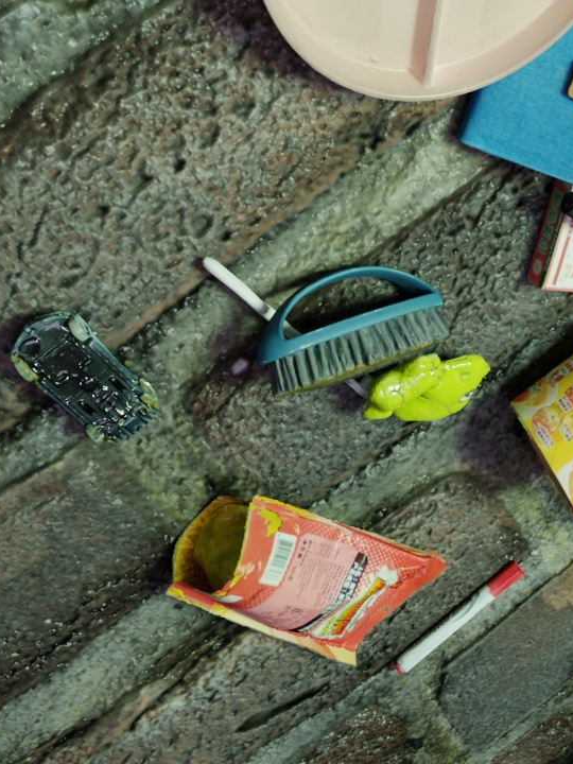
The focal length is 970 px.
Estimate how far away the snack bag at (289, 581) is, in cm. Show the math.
Edge pixels: (179, 538), (396, 609)
Real size across the line of sight ≈ 17.9 cm
Size in the image = √((396 - 179)² + (609 - 538)²) = 228 px
Distance = focal length × real size / size in the image = 970 × 17.9 / 228 = 76.2 cm
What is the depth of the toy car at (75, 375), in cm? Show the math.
Edge pixels: (28, 323), (137, 431)
Real size across the line of sight ≈ 9.8 cm
Size in the image = √((137 - 28)² + (431 - 323)²) = 153 px
Distance = focal length × real size / size in the image = 970 × 9.8 / 153 = 62.1 cm
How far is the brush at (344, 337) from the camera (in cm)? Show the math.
Edge pixels: (256, 356), (441, 295)
Real size across the line of sight ≈ 13.2 cm
Size in the image = √((441 - 256)² + (356 - 295)²) = 195 px
Distance = focal length × real size / size in the image = 970 × 13.2 / 195 = 65.7 cm
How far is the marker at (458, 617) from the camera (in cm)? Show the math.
Edge pixels: (396, 670), (519, 566)
Real size across the line of sight ≈ 14.7 cm
Size in the image = √((519 - 396)² + (670 - 566)²) = 161 px
Distance = focal length × real size / size in the image = 970 × 14.7 / 161 = 88.6 cm
